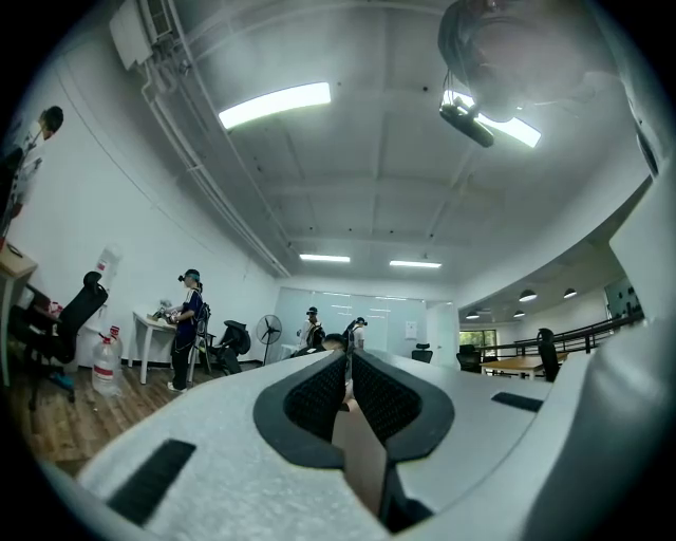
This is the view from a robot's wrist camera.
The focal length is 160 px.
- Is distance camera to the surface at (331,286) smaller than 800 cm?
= yes
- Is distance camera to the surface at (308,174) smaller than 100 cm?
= no
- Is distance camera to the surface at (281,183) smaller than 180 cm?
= no
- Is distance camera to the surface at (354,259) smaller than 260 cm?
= no
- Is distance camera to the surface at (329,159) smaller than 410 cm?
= yes
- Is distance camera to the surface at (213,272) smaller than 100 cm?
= no
